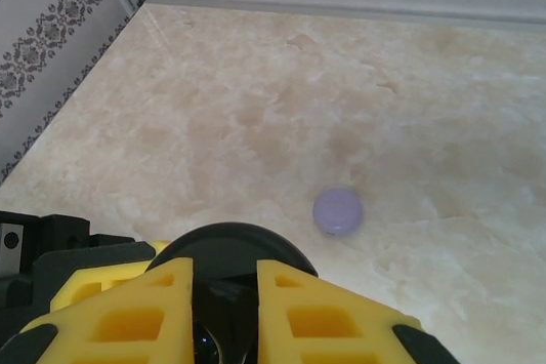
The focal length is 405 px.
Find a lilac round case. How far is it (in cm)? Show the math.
Pixel: (338, 211)
Endpoints: (312, 212), (362, 212)
Size in the image = 362 − 312 = 50 px
True size ≈ 5.0 cm
Distance = focal length × true size ÷ size in the image = 405 × 5.0 ÷ 50 = 40.5 cm
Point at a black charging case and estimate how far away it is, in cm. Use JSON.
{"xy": [231, 253], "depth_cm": 9.7}
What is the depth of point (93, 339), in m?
0.064
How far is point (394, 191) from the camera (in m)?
0.421
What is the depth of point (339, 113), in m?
0.500
